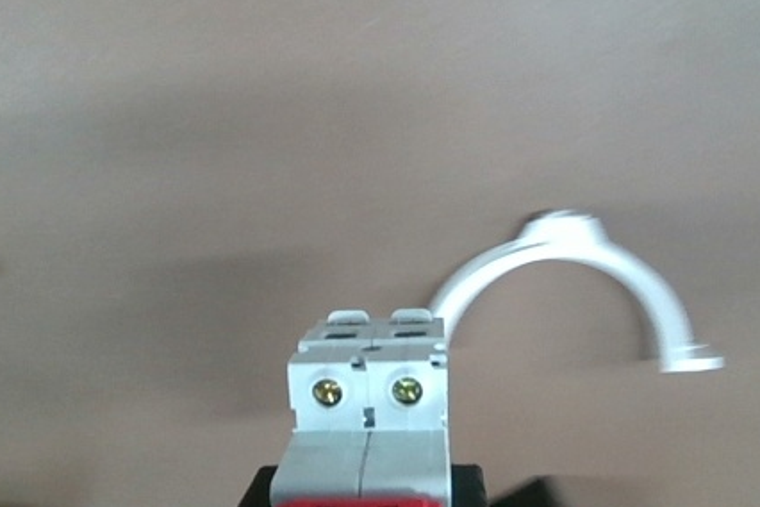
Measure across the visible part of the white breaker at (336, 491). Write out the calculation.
True size ≈ 3.6 cm
Endpoints: (271, 493), (450, 490)
Size in pixels = √((450 - 271)² + (493 - 490)²) = 179 px
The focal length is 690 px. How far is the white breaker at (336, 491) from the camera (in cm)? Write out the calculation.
Distance = focal length × true size / size in pixels = 690 × 3.6 / 179 = 13.9 cm
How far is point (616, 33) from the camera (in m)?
0.30
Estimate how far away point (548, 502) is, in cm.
34.5
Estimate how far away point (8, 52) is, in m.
0.30
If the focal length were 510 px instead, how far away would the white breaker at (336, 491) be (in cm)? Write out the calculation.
Distance = focal length × true size / size in pixels = 510 × 3.6 / 179 = 10.3 cm
